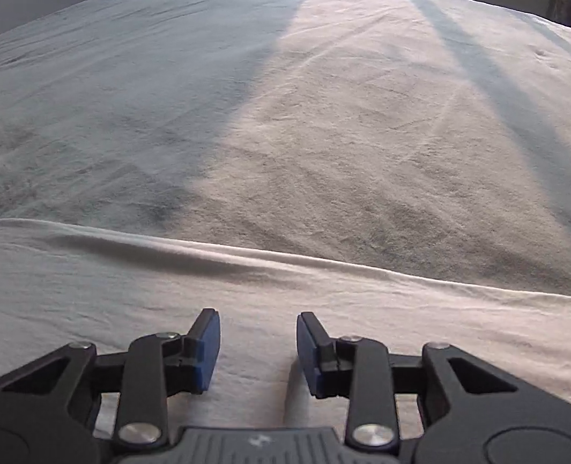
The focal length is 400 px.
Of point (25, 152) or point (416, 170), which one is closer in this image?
point (416, 170)

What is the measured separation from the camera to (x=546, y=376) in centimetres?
15.2

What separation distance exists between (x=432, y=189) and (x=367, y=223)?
2.43 inches

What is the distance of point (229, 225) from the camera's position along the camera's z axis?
0.766 ft

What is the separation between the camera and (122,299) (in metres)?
0.19

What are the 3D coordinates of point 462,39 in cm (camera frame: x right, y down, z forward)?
(30.0, -31.3, 56.0)

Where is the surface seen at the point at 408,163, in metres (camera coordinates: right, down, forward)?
(0.091, -0.050, 0.281)

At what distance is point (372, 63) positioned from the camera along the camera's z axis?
444mm

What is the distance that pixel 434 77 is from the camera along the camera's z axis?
41.4 cm

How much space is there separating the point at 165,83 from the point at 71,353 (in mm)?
393

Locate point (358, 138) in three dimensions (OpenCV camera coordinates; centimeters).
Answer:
(5.8, -7.4, 30.6)

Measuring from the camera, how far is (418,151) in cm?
29.3

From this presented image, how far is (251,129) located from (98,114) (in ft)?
0.55

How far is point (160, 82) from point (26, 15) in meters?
1.58

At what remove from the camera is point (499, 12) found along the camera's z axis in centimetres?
82.2

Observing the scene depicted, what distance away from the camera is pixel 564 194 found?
0.25m

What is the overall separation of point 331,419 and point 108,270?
142mm

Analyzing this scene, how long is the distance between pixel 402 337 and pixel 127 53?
0.54 metres

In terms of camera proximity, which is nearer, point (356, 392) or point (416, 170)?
point (356, 392)

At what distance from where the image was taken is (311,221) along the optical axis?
0.24m

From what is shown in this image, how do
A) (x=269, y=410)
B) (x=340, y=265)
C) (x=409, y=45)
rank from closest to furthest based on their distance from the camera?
1. (x=269, y=410)
2. (x=340, y=265)
3. (x=409, y=45)

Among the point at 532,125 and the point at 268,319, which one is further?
the point at 532,125

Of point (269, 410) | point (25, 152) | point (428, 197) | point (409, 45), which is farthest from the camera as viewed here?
point (409, 45)
